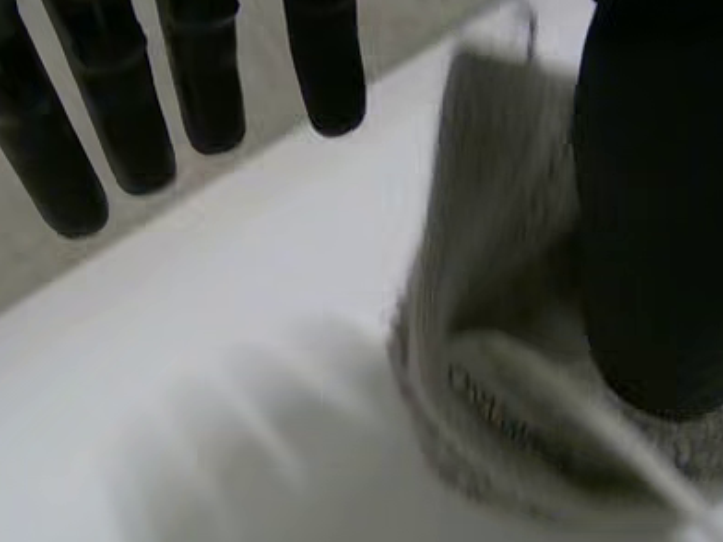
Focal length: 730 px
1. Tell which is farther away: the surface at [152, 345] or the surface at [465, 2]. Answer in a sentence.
In this photo, of the surface at [152, 345] and the surface at [465, 2], the more distant one is the surface at [465, 2].
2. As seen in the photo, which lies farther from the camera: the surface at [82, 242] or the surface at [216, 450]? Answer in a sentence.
Comparing the surface at [82, 242] with the surface at [216, 450], the object at greater depth is the surface at [82, 242].
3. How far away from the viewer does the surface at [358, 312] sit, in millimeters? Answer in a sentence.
The distance from the camera to the surface at [358, 312] is 383 millimetres.
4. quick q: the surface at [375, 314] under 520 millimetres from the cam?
Yes
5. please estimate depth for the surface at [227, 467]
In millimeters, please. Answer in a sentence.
From the lens, the surface at [227, 467] is about 329 millimetres away.
